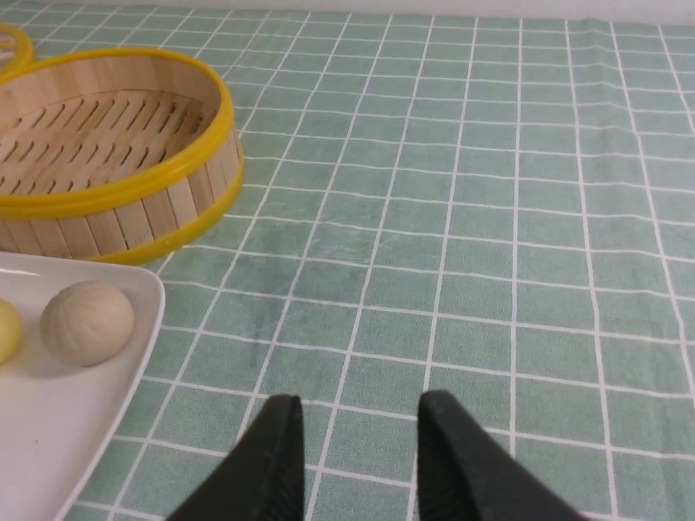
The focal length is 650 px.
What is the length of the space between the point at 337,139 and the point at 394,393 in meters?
0.281

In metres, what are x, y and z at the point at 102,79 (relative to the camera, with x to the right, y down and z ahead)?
(-0.222, -0.165, 0.590)

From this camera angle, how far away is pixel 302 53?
2.338ft

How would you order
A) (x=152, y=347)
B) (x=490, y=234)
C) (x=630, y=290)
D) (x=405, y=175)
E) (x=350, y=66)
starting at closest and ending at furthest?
1. (x=152, y=347)
2. (x=630, y=290)
3. (x=490, y=234)
4. (x=405, y=175)
5. (x=350, y=66)

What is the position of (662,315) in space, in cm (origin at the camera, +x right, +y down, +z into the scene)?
(19.2, 3.3, 41.0)

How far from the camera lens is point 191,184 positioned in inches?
17.90

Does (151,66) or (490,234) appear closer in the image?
(490,234)

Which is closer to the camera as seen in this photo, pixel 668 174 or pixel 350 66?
pixel 668 174

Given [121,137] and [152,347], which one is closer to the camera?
[152,347]

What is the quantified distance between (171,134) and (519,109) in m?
0.311

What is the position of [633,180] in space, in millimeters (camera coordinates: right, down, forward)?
(219, -61, 517)

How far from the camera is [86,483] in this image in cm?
30.9

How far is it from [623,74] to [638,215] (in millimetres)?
227

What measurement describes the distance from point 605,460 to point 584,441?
0.014 metres

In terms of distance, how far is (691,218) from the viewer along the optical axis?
0.480m

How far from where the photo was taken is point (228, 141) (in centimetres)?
48.9

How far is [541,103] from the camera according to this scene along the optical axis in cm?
61.3

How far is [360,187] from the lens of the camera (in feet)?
1.711

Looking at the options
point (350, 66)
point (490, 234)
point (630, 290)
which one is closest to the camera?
point (630, 290)

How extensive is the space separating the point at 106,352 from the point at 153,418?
4.7 centimetres

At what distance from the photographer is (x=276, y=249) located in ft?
1.534

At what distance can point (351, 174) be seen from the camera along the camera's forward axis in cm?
53.8

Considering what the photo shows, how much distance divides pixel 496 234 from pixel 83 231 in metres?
0.284
